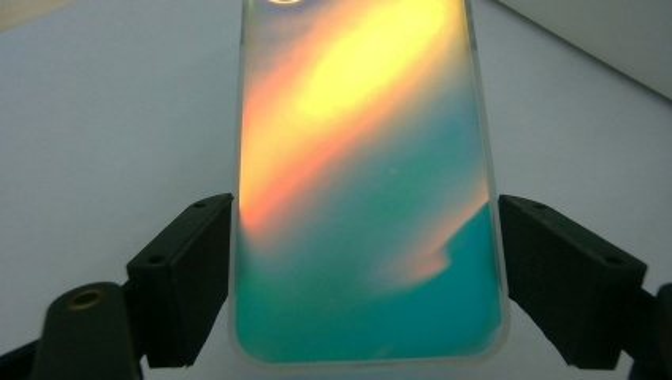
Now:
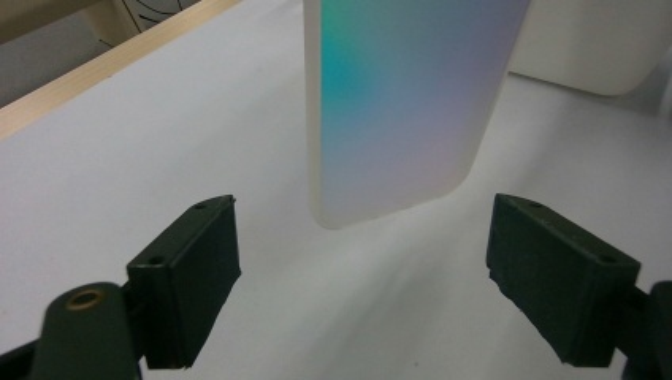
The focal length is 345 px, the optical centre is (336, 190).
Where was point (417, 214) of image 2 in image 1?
hidden
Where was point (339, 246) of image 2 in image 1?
hidden
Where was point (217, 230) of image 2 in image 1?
on the gripper
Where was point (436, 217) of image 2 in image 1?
hidden
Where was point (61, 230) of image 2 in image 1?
[64, 195]
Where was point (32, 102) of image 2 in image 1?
out of view
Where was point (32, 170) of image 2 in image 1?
[34, 96]
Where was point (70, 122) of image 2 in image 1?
[88, 36]
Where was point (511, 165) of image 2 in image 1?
[656, 246]
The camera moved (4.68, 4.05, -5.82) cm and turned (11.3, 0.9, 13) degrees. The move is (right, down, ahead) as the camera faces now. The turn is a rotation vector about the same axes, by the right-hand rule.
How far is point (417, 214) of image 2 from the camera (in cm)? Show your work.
Same point in image 1: hidden, so can't triangulate
Depth ≈ 20.7 cm
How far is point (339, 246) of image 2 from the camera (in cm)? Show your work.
Same point in image 1: hidden, so can't triangulate
Depth ≈ 19.8 cm
